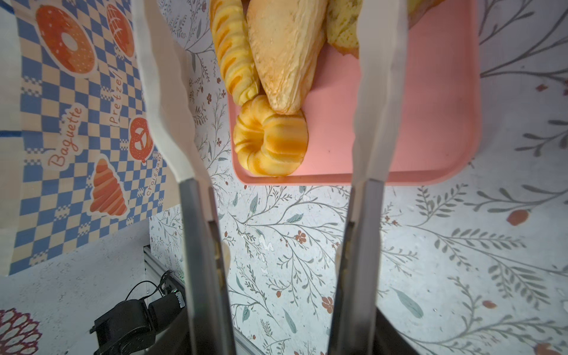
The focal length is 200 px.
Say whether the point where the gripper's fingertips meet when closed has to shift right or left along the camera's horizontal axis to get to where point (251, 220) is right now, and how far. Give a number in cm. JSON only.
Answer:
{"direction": "left", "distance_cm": 4.6}

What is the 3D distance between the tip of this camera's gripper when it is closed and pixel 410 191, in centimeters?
13.4

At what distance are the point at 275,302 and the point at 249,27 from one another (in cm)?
32.8

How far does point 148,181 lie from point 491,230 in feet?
1.20

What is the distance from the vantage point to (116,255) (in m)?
0.64

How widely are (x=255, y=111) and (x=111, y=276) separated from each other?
29.89 inches

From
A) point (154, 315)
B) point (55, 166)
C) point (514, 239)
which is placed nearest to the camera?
point (514, 239)

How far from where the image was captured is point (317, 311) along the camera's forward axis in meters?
0.23

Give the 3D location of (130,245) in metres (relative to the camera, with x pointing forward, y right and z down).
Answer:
(0.663, -0.510, 0.229)

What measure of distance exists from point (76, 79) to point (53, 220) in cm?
12.5

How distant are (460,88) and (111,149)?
33.2 centimetres

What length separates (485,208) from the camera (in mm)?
137

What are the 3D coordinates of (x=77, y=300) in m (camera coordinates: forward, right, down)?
(0.572, -0.592, 0.345)

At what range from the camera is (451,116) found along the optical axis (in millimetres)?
143

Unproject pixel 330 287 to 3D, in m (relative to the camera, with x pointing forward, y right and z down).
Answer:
(0.219, 0.054, 0.119)

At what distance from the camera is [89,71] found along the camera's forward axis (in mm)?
199

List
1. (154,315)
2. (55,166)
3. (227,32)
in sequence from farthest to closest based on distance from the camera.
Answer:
(154,315) > (227,32) > (55,166)

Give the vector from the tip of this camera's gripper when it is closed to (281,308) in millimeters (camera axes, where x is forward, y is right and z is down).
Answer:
(176, 0, 123)

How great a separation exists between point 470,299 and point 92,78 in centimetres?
38.0

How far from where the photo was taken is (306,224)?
0.24 meters

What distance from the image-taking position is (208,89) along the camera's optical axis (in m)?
0.36

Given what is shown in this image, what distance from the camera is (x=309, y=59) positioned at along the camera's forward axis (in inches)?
6.63

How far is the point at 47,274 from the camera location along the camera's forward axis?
1.731ft

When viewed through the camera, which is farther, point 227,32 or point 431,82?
point 227,32

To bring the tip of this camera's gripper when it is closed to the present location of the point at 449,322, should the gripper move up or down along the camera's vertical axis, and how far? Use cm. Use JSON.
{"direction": "down", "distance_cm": 5.8}

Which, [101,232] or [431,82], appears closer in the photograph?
[431,82]
